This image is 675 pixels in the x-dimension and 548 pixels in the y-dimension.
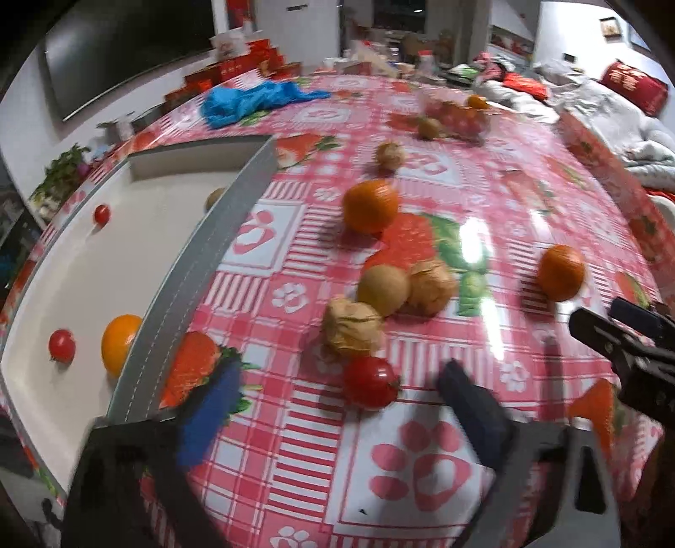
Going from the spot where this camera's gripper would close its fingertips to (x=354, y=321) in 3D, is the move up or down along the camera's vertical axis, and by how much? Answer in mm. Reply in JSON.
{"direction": "up", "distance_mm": 22}

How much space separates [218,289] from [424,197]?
16.4cm

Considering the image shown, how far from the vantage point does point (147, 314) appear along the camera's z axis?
9.3 centimetres

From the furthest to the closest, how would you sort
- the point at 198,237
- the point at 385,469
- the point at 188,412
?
the point at 198,237
the point at 385,469
the point at 188,412

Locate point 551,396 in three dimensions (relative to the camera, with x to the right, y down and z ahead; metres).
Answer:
(0.119, 0.061, 0.101)

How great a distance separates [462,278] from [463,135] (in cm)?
24.0

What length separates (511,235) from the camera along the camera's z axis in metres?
0.170

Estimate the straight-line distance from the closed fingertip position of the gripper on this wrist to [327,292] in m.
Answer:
0.035

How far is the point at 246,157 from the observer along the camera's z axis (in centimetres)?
20.3

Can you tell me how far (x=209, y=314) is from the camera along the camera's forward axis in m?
0.134

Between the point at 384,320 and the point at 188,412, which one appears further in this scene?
the point at 384,320

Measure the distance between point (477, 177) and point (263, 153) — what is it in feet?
0.649

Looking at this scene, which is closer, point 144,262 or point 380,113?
point 144,262

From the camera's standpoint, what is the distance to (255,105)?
0.310 meters

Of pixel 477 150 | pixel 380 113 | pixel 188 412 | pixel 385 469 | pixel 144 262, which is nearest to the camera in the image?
pixel 188 412

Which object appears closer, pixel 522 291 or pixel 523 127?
pixel 522 291

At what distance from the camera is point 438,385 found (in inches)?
4.31

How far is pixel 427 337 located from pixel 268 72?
2806mm

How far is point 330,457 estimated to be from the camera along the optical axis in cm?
9.5

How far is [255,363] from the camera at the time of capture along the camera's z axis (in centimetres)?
11.9

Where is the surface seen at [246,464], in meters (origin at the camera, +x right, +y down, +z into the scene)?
(-0.042, 0.079, 0.092)

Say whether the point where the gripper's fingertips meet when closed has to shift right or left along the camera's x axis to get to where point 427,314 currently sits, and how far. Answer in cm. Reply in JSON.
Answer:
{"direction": "right", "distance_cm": 4.7}

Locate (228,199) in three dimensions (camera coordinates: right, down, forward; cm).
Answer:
(-7.0, -5.6, 14.6)

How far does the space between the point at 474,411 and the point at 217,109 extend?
1.608ft

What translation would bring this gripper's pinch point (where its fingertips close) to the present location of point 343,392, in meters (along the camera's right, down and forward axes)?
(0.002, 0.013, -0.019)

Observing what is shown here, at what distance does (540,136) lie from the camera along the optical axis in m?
0.342

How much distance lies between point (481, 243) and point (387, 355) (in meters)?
0.108
